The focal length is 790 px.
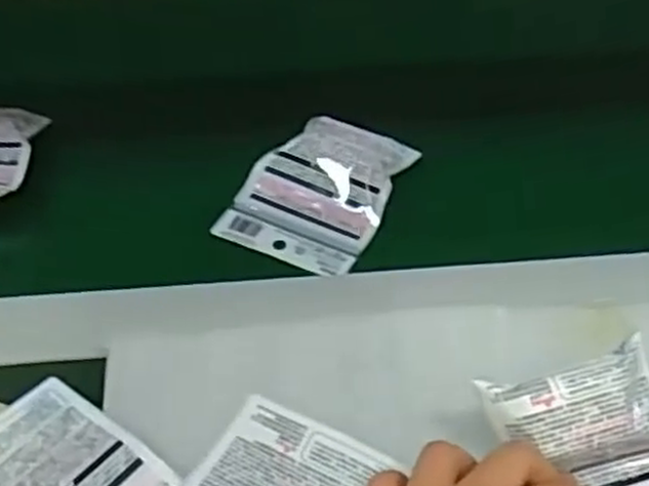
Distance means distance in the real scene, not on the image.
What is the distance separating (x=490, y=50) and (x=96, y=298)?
50.0 centimetres

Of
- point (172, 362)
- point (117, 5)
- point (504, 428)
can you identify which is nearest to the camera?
point (504, 428)

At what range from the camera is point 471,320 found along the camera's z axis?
1.430ft

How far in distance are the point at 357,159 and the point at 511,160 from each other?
289 mm

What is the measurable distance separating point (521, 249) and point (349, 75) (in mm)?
241

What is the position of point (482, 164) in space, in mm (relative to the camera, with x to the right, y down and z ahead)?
(157, -78, 787)

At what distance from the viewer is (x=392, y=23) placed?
77.4 cm

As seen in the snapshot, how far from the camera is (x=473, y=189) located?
0.789 m

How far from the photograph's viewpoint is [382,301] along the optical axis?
45.1 centimetres

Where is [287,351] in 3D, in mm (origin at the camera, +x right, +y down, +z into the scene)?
(-20, 59, 432)

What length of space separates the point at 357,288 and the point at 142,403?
0.135 meters

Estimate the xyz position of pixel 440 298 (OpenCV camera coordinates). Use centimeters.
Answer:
(6.6, 3.2, 44.9)

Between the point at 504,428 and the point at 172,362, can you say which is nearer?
the point at 504,428

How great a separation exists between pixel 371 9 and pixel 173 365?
0.468 m

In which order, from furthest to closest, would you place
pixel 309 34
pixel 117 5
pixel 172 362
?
pixel 309 34
pixel 117 5
pixel 172 362

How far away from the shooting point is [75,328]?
43.8cm

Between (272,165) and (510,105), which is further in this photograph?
(510,105)

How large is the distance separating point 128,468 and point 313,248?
0.195 metres

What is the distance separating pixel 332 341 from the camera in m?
0.438

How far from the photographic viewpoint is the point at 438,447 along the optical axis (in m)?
0.355

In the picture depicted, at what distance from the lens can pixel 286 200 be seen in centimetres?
54.2

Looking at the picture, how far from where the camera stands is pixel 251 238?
1.724 feet

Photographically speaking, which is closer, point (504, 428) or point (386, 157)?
point (504, 428)
